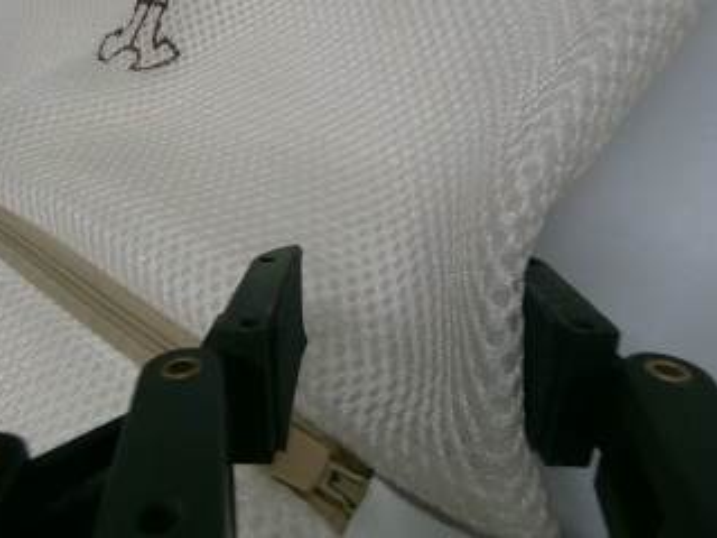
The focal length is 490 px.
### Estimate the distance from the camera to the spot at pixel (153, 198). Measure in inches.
6.0

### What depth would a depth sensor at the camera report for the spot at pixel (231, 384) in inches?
2.8

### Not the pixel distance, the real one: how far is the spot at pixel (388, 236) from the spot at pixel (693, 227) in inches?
2.8

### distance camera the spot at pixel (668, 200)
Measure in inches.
4.7

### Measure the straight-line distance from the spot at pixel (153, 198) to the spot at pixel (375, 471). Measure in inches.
4.3

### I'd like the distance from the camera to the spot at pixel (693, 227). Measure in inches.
4.5

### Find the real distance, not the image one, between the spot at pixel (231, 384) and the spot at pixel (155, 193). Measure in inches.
4.0

